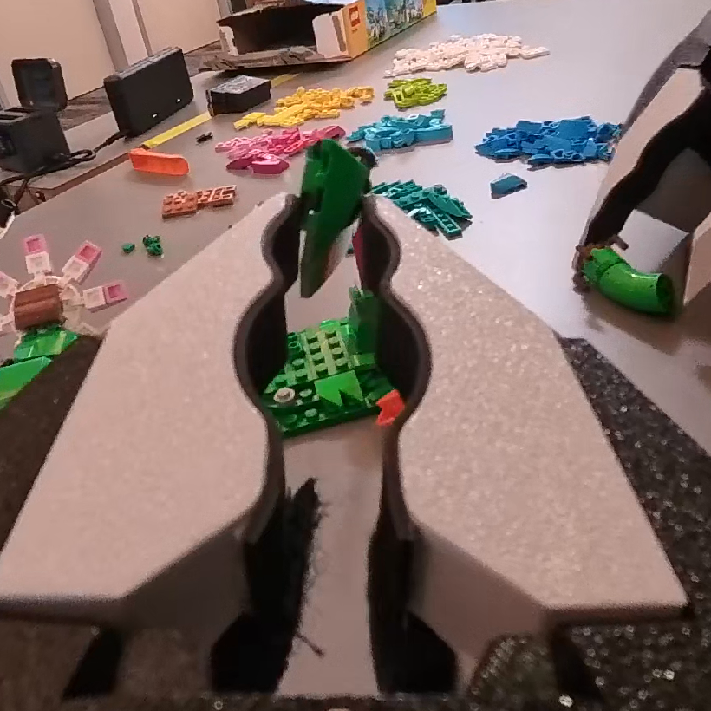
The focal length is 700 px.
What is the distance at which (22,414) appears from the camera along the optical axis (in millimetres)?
83

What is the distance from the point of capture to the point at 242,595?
0.076 m

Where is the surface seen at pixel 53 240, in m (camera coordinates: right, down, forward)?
(-0.206, -0.081, 0.461)

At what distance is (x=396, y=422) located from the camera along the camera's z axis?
0.240 metres

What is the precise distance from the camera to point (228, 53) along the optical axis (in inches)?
32.68

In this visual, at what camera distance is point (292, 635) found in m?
0.195

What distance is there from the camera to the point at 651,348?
26.9 centimetres

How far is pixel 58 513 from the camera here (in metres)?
0.072

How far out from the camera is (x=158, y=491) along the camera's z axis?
7.5 centimetres

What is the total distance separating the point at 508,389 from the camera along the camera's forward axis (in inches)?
3.50

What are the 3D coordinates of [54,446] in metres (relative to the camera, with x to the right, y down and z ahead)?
(-0.034, 0.010, 0.079)
